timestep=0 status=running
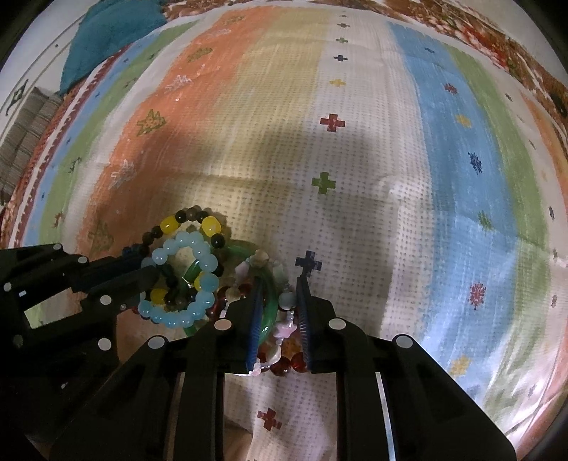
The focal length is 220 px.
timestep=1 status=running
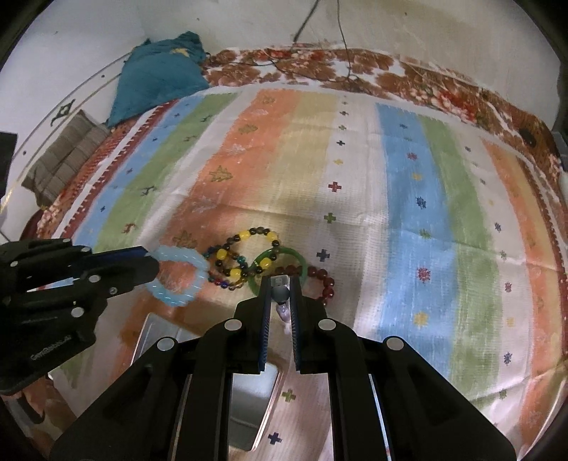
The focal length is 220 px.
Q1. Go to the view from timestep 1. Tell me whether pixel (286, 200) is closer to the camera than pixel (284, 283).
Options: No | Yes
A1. No

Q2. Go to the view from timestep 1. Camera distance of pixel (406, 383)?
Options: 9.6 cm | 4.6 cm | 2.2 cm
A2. 4.6 cm

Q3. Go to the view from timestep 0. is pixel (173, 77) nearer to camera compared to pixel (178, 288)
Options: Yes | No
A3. No

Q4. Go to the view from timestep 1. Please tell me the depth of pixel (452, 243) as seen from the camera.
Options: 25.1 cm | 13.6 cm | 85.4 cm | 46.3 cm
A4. 25.1 cm

